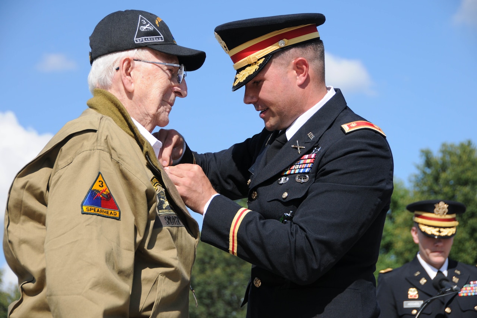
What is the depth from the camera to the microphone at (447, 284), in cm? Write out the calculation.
Opposite edges: (432, 280), (459, 290)
Actual size across the line of sight ≈ 37.8 cm
Apparent size = √((459 - 432)² + (290 - 280)²) = 29 px
Focal length ≈ 520 px
Distance = focal length · actual size / apparent size = 520 · 37.8 / 29 = 677.8 cm
